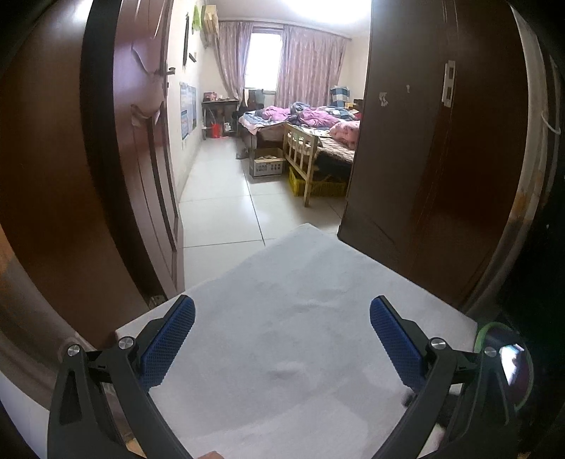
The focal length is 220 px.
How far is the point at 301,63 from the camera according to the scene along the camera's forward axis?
3228 millimetres

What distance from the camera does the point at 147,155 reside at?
559mm

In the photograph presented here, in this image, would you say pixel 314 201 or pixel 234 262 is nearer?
pixel 234 262

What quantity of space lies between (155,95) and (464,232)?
1.075 m

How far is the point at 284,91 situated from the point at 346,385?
4506 millimetres

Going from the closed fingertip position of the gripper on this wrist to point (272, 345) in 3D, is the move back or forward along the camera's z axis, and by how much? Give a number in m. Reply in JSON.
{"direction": "forward", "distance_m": 0.203}

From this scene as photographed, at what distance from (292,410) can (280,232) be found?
3.884ft

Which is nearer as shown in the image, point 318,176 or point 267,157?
point 318,176

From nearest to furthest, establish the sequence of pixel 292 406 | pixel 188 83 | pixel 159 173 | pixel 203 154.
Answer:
pixel 292 406
pixel 159 173
pixel 188 83
pixel 203 154

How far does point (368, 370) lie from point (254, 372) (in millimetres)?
189

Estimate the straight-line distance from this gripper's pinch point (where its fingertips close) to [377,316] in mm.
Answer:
58

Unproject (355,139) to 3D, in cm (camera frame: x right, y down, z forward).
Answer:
(62.5, -83.6, 165.5)

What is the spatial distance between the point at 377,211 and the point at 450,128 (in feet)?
1.873

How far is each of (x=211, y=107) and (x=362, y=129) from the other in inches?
138.79

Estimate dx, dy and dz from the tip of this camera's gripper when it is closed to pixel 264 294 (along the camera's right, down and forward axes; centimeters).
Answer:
(-3.5, 7.8, 28.9)

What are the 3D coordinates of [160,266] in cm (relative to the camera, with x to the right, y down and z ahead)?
(-35.9, 8.3, 56.9)

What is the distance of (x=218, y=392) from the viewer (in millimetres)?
258

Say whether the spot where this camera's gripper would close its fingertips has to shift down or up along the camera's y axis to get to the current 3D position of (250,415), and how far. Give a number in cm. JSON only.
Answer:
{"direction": "down", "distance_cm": 22.0}

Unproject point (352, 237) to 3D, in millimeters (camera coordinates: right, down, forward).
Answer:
(395, 0, 1181)

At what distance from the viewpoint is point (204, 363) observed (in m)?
0.293

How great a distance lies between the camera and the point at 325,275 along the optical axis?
1.558 feet

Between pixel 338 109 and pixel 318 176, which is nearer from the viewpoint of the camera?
pixel 318 176

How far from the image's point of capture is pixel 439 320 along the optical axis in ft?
1.215

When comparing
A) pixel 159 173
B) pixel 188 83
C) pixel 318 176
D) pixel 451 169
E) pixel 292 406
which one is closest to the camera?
pixel 292 406

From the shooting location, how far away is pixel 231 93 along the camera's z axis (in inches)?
133.28

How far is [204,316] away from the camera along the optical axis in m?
0.366

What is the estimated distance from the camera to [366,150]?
0.944 metres
